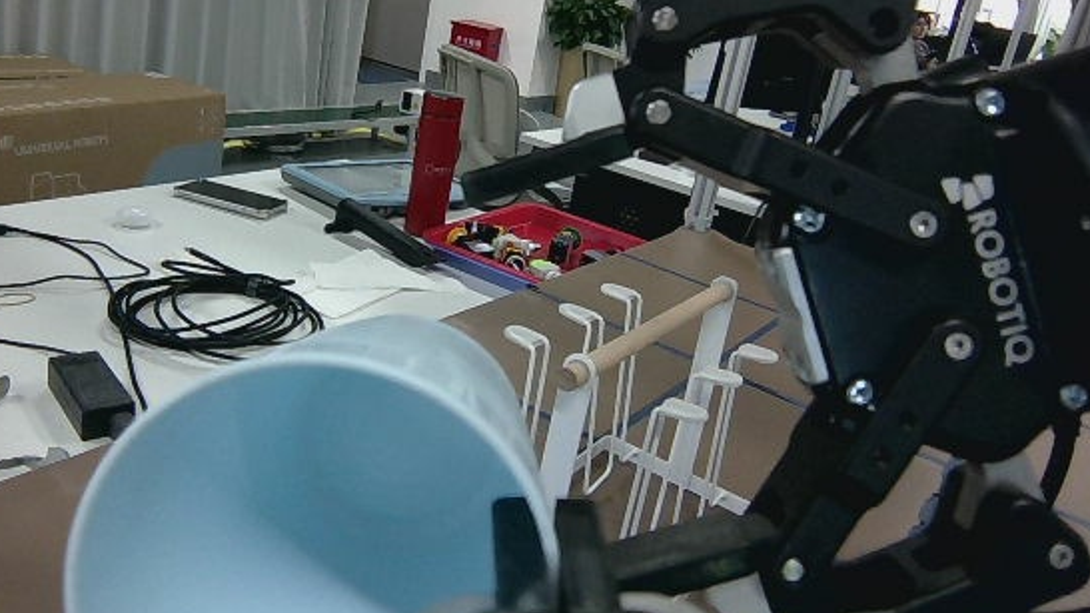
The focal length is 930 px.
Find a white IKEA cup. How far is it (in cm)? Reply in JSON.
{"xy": [304, 498], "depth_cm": 20.7}
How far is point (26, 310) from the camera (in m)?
0.995
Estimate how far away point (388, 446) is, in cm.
21.7
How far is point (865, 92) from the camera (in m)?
0.200
